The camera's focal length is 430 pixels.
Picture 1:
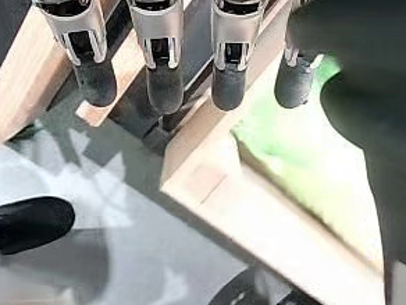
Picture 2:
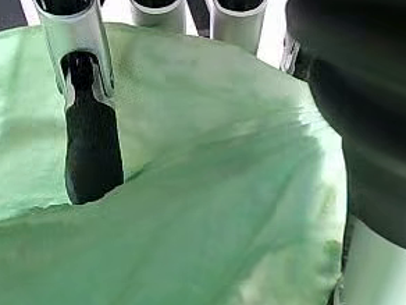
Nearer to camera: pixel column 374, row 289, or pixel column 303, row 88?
pixel column 374, row 289
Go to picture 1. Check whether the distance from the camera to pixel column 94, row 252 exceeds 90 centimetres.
Nope
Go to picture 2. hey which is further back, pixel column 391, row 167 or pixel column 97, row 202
pixel column 97, row 202
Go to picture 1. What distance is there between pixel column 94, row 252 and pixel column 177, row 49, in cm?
54.4
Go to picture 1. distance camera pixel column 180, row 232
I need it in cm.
69.8
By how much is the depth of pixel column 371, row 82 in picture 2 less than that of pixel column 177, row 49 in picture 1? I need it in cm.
10.3
